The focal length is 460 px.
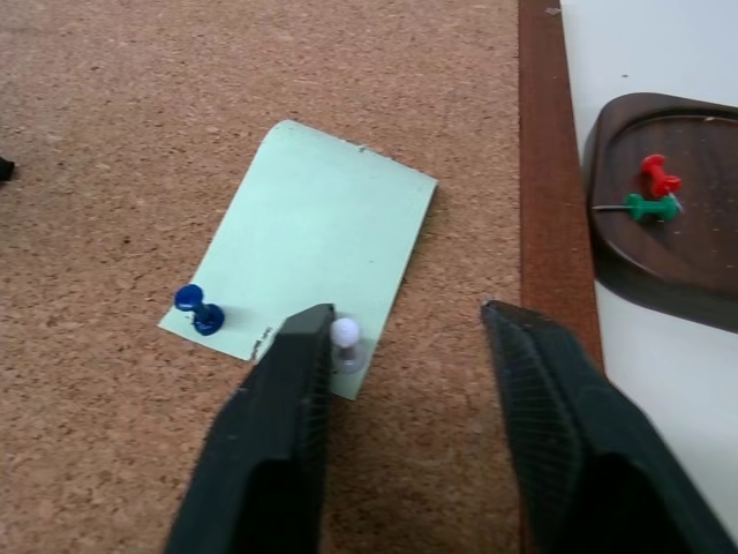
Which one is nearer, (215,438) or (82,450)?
(215,438)

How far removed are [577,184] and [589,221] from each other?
0.012 metres

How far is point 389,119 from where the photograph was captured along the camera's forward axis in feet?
0.503

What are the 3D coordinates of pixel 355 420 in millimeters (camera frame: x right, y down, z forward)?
(-2, 30, 94)

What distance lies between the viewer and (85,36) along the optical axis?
0.620 feet

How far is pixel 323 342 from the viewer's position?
0.082 metres

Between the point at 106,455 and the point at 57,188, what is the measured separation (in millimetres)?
87

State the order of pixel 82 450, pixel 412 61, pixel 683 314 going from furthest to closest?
pixel 412 61, pixel 683 314, pixel 82 450

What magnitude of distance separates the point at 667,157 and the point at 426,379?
11.4 centimetres

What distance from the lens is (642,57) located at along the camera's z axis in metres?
0.201

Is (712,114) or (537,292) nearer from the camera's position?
(537,292)

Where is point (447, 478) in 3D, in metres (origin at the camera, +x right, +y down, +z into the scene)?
(0.016, 0.039, 0.088)

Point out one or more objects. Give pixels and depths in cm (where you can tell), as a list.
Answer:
- green pin (653, 208): 12.7 cm
- green note (317, 247): 11.7 cm
- red pin (657, 176): 13.3 cm
- pale clear pushpin (343, 338)
- blue pushpin (198, 311): 10.1 cm

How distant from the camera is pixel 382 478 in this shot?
88 millimetres

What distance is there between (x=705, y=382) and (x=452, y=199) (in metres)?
0.078

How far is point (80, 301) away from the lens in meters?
0.112

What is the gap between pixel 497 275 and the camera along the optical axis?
0.116 meters

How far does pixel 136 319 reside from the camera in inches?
4.29
